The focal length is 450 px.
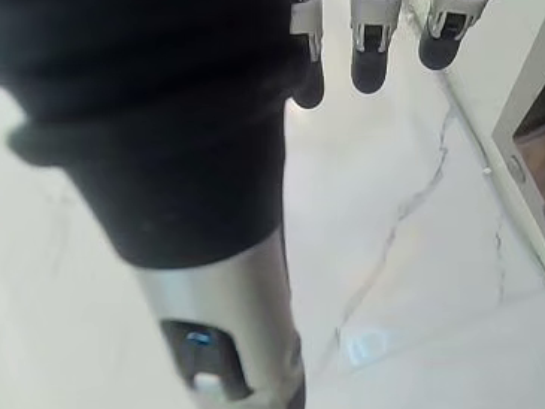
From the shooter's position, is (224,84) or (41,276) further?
(41,276)

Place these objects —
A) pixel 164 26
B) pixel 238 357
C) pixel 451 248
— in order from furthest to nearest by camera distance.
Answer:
pixel 451 248, pixel 238 357, pixel 164 26

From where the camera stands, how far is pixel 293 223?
60.7 cm

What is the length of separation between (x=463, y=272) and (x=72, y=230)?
0.518m

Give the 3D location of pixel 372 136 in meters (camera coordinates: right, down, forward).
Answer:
(0.134, -0.090, 0.590)

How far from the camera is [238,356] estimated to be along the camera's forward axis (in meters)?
0.069

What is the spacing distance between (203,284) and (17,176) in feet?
2.333

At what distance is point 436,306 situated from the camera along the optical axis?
533 mm

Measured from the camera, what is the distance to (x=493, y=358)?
1.649 ft

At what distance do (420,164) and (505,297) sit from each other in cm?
19.4

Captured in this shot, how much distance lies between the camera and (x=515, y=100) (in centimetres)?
26.3

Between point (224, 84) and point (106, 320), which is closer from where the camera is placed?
point (224, 84)

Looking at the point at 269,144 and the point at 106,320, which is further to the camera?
the point at 106,320

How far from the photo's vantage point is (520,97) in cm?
25.7

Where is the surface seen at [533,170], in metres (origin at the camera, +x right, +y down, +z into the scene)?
(0.201, -0.026, 0.328)

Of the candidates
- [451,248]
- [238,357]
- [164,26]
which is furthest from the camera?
[451,248]

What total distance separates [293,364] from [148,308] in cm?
56.5

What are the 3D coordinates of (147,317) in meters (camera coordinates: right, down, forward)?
(-0.159, 0.147, 0.602)

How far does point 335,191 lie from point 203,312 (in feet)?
1.768

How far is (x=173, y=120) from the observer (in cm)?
5.2

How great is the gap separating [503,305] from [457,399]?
4.96 inches

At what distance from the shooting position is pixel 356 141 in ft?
1.956

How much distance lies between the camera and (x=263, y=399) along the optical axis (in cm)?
7.3
